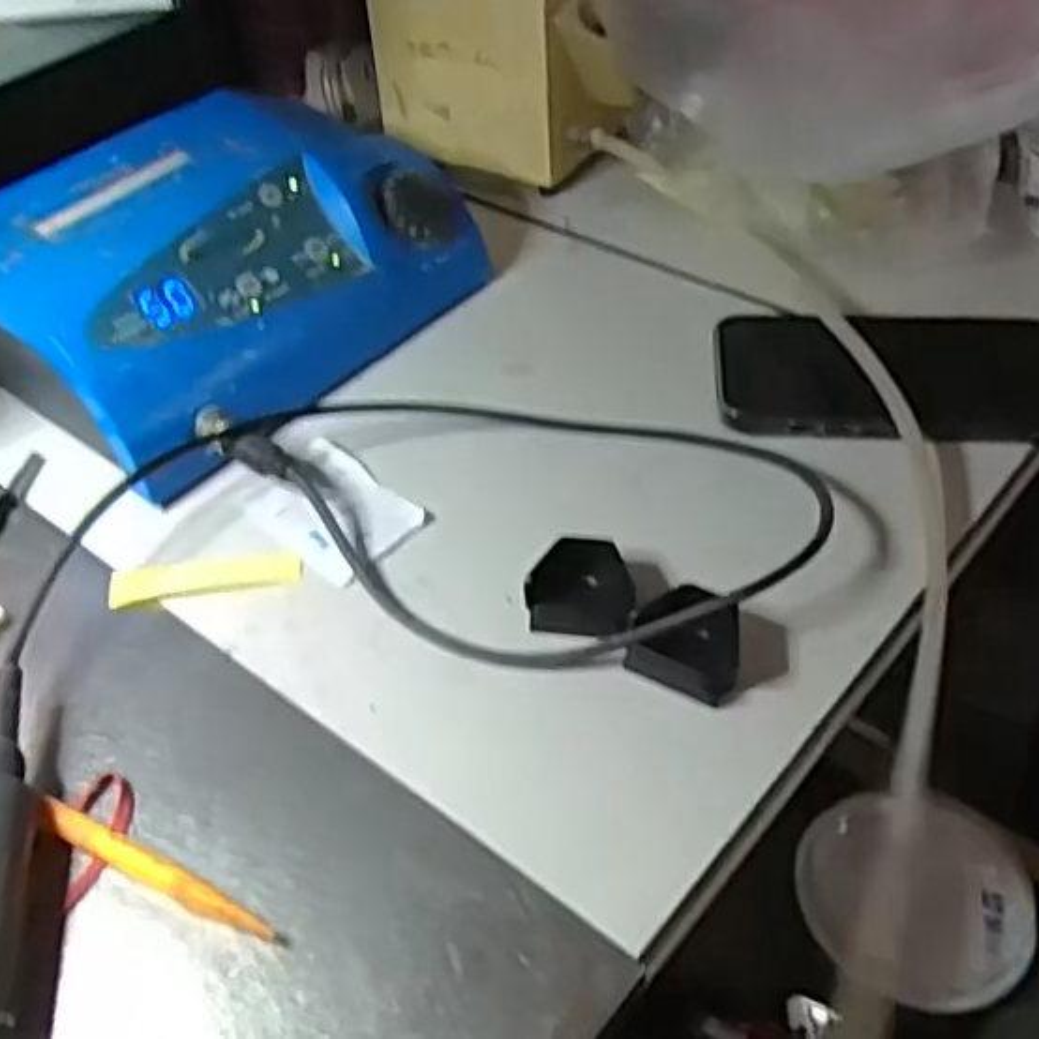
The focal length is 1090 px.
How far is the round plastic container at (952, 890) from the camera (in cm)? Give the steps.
Opposite edges: (795, 896), (1035, 896)
Physical size ≈ 9.0 cm
Size in the image = 1035 - 795 = 240 px
Depth = focal length · physical size / size in the image = 1090 · 9.0 / 240 = 40.9 cm
